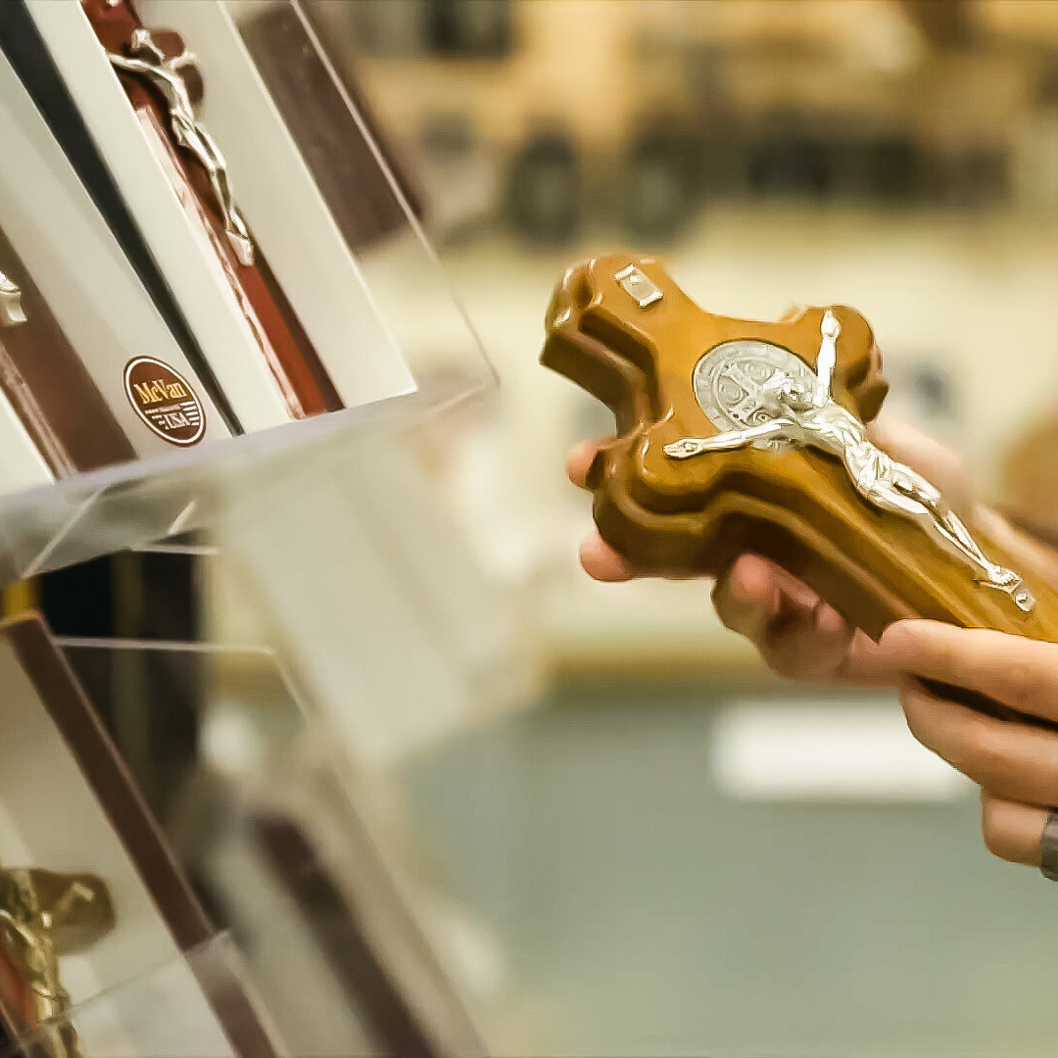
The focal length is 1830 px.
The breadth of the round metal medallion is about 0.03 metres.
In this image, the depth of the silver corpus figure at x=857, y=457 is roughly 0.50 metres.
